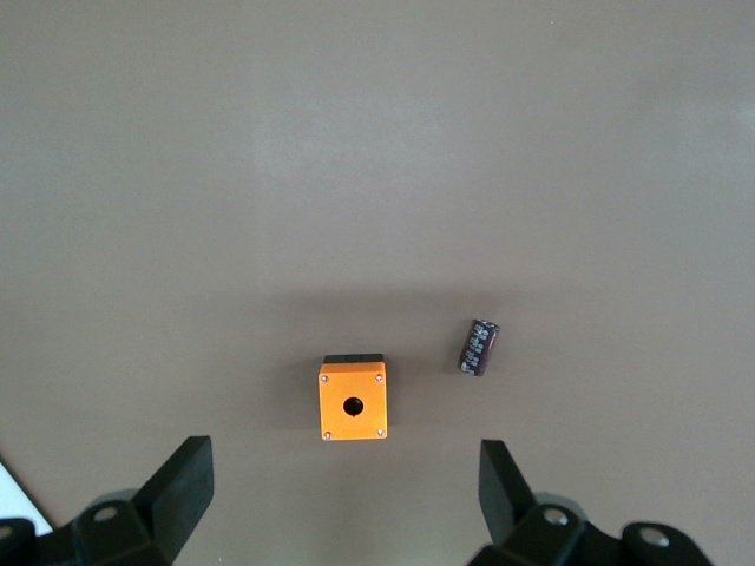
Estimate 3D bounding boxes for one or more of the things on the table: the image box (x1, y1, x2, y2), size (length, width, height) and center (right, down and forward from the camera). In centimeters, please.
orange box: [319, 354, 388, 441], [8.3, 7.3, 6.0], [-2.6, 12.5, 52.4] cm
black cylindrical capacitor: [460, 320, 500, 376], [6.3, 2.8, 2.7], [11.7, 7.4, 53.5] cm

